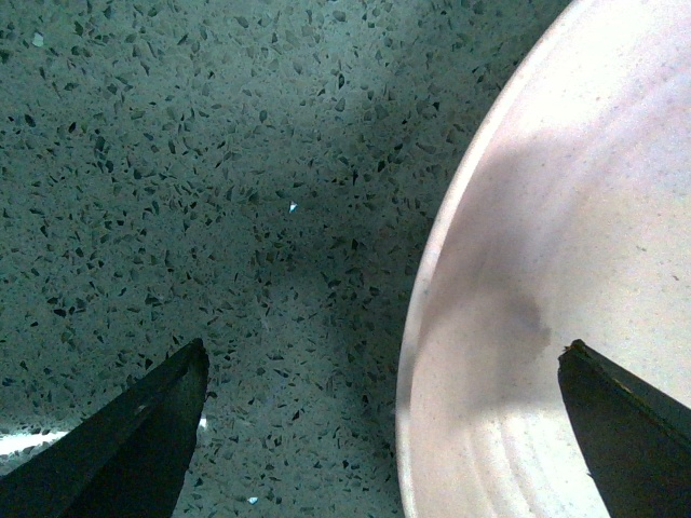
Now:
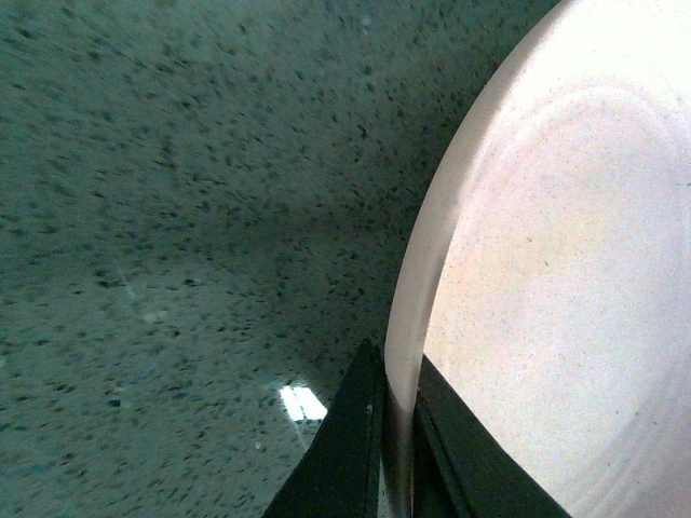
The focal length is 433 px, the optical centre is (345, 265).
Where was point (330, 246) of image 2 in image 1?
[308, 235]
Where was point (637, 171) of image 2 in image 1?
out of view
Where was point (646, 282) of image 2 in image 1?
out of view
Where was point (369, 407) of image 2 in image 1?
on the gripper
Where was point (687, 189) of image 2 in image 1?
out of view
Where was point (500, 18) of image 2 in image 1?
out of view
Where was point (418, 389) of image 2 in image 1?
on the gripper
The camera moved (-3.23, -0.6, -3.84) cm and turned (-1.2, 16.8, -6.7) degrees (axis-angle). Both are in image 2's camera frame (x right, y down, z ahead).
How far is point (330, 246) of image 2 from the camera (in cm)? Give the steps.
In image 1: (308, 235)
Lens distortion: small
Corrected for the turn = (308, 235) rotated by (1.2, -16.8, 6.7) degrees = (178, 211)
Shift in x = 178 − 330 = -152 px
Pixels from centre = 178 − 345 = -167 px
Depth = (focal length × move right − pixels from centre × move ahead) ÷ shift = (433 × (-3.23) − (-167) × (-3.84)) ÷ (-152) = (-1398.59 − 641.28) ÷ (-152) = -2039.87 ÷ (-152) = 13.4 cm
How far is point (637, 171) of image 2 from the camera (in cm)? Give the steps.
In image 1: out of view, so can't triangulate
Depth ≈ 14.6 cm
